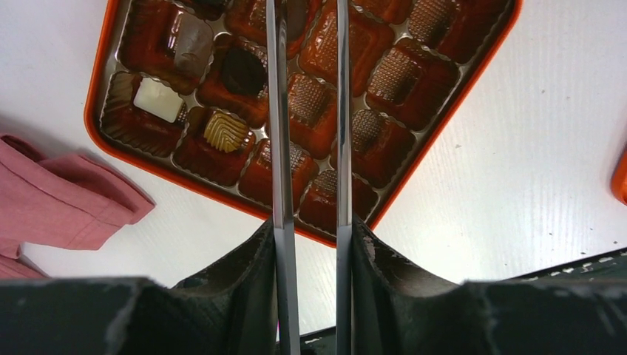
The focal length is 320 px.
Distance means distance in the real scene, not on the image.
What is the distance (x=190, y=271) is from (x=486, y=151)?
274 mm

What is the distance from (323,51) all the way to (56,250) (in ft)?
0.927

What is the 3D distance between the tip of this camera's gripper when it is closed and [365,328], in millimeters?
78

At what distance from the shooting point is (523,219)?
27.7 cm

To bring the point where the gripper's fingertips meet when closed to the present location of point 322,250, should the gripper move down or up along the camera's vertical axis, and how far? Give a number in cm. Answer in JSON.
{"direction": "down", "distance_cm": 4.5}

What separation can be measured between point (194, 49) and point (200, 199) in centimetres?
12.1

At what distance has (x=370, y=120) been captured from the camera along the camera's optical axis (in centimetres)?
21.4

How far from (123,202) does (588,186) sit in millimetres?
380

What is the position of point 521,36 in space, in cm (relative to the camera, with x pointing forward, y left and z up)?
(21.7, -13.9, 9.7)

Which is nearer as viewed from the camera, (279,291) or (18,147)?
(279,291)

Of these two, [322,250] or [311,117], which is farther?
[322,250]

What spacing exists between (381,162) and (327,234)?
6.1cm

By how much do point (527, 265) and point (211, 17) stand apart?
330mm

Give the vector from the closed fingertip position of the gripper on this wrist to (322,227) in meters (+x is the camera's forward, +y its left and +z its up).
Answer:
(0.069, -0.004, -0.015)

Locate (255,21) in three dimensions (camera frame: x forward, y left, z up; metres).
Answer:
(0.180, 0.036, 0.089)

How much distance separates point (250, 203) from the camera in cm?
20.4

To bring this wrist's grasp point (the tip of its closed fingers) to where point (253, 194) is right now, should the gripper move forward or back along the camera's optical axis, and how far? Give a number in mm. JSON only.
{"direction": "forward", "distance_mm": 59}

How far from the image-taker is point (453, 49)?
184mm

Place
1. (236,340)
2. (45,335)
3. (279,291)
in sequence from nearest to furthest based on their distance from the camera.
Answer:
(45,335) → (236,340) → (279,291)

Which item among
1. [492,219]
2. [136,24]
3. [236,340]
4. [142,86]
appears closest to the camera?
[236,340]

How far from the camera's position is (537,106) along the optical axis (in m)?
0.237

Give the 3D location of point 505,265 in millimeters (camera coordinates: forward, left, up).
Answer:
(298, -175, -81)

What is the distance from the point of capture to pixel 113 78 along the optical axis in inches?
6.86

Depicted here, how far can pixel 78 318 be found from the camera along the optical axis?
1.27 inches

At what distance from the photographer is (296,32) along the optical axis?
7.75 inches

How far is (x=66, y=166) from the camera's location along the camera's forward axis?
0.233 metres
